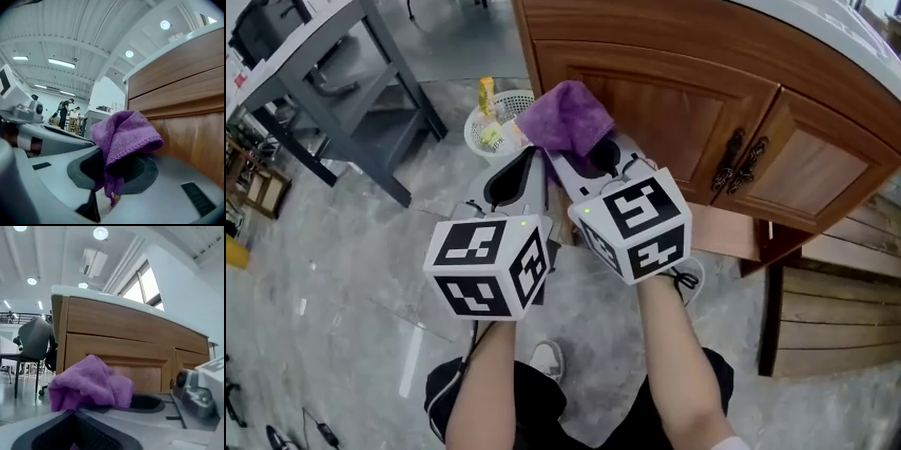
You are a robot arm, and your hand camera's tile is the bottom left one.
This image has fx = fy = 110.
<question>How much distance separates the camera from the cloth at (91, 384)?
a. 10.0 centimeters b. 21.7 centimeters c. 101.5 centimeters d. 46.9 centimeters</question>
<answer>a.</answer>
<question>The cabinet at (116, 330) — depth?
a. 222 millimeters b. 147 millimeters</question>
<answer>a.</answer>
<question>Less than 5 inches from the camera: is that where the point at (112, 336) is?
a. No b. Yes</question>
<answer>a.</answer>
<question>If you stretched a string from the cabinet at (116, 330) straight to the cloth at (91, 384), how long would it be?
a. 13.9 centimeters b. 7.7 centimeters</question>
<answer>a.</answer>
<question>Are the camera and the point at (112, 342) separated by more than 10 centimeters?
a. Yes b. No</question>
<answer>a.</answer>
